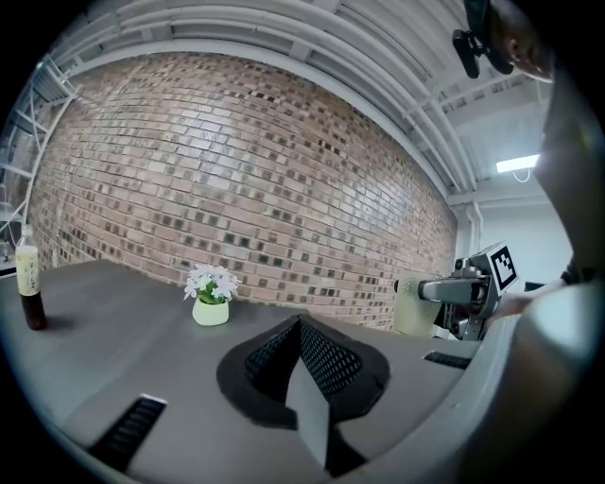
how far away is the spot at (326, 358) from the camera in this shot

6.7 cm.

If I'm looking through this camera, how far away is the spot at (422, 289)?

13.5 cm.

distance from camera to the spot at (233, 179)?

63.8 cm.

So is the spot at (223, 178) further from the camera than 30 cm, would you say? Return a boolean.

True

